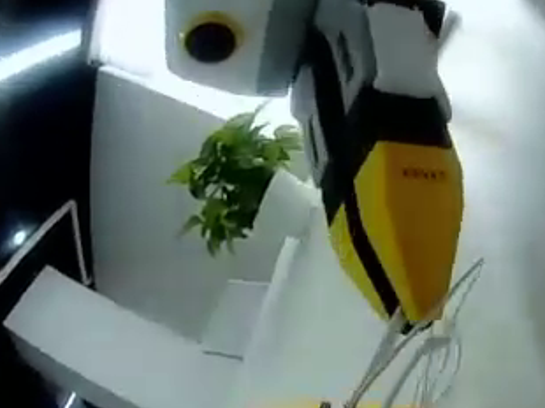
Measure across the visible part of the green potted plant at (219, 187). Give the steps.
True span ≈ 29.8 cm
Edge pixels: (195, 228), (258, 124)
Span in the image = √((258 - 195)² + (228 - 124)²) = 122 px
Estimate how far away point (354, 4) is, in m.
0.108
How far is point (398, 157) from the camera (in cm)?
9.6
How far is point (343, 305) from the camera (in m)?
0.326
